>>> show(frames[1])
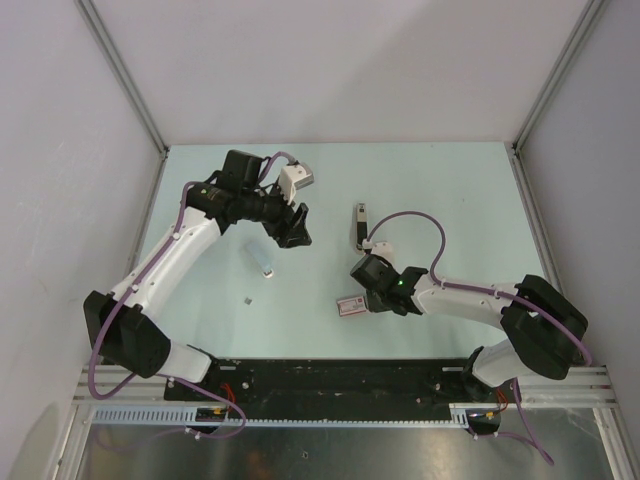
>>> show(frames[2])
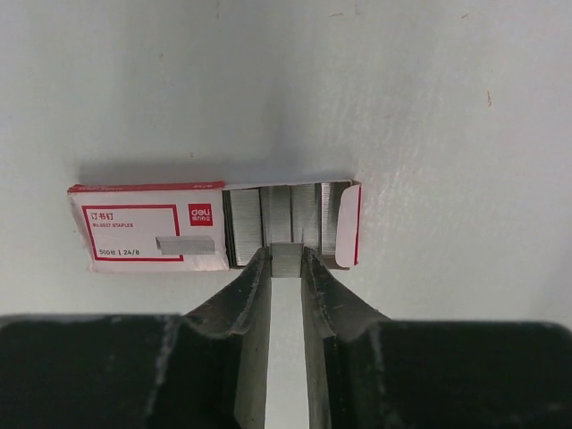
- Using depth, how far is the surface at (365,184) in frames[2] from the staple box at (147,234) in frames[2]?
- roughly 10 cm
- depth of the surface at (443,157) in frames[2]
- roughly 15 cm
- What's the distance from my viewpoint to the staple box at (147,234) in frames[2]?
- roughly 15 cm
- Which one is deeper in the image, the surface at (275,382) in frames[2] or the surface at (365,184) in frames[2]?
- the surface at (275,382) in frames[2]
